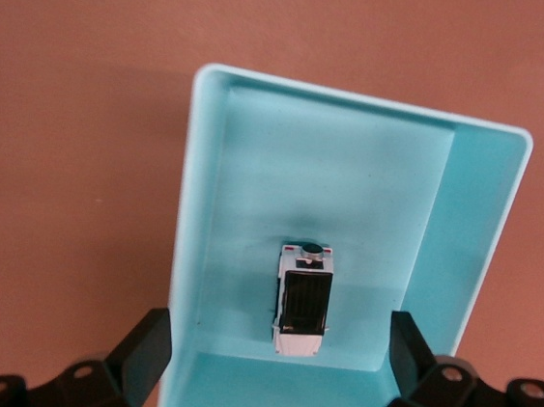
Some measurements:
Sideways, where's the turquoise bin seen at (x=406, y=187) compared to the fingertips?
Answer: 110 mm right.
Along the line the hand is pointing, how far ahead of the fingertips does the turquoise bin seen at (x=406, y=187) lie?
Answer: Around 212 mm.
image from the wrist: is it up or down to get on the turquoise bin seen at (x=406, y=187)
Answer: Up.
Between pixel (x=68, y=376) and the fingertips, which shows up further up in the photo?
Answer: The fingertips.
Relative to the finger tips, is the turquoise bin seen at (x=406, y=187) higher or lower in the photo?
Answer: Higher.
